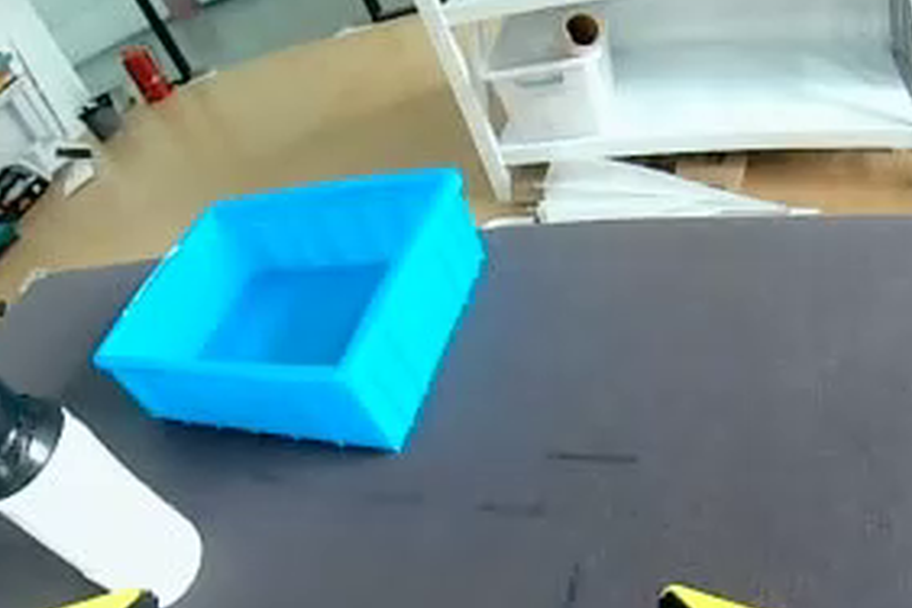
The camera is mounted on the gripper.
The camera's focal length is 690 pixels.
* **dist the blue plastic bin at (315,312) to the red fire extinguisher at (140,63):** 445.7 centimeters.
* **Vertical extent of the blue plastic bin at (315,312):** 7.2 centimeters.
